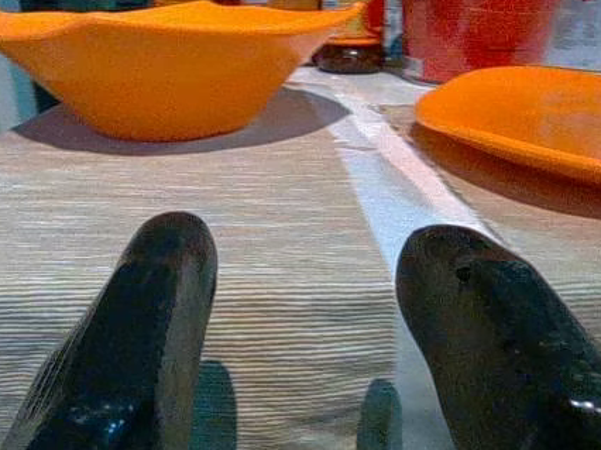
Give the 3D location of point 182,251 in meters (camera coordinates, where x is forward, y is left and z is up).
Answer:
(0.085, 0.018, -0.004)

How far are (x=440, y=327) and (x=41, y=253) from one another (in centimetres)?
11.7

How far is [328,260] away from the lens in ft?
0.516

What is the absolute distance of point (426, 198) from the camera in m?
0.205

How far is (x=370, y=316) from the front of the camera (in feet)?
0.472

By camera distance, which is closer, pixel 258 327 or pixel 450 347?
pixel 450 347

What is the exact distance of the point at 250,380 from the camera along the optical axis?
0.145 m

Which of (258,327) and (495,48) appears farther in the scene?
(495,48)

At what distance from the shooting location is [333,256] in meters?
0.159

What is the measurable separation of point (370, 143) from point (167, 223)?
0.197m

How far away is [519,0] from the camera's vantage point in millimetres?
400

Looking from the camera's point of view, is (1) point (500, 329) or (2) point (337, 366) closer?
(1) point (500, 329)

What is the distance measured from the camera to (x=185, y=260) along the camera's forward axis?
83mm

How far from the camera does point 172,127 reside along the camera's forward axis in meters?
0.268

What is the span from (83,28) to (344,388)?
157mm

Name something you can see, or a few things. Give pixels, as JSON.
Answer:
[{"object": "plate", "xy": [576, 123]}, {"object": "bowl", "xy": [161, 62]}]

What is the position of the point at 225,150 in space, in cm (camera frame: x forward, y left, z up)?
(26.2, 3.5, 3.5)

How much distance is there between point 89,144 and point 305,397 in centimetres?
17.7
